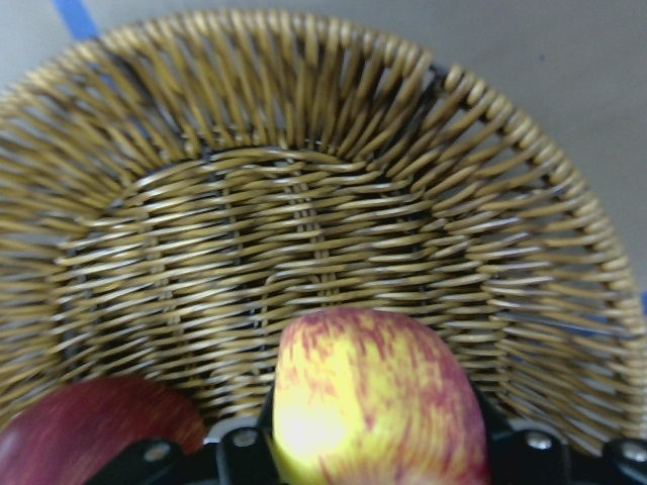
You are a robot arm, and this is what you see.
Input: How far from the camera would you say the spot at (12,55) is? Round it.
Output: Around 18 centimetres.
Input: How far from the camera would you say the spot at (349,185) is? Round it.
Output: Around 18 centimetres.
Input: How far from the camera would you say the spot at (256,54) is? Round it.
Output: Around 15 centimetres.
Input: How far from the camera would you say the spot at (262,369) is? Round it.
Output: Around 21 centimetres.
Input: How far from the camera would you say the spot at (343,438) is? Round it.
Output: Around 10 centimetres.
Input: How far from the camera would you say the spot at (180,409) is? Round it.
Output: Around 18 centimetres.
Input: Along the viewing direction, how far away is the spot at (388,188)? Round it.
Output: Around 18 centimetres.
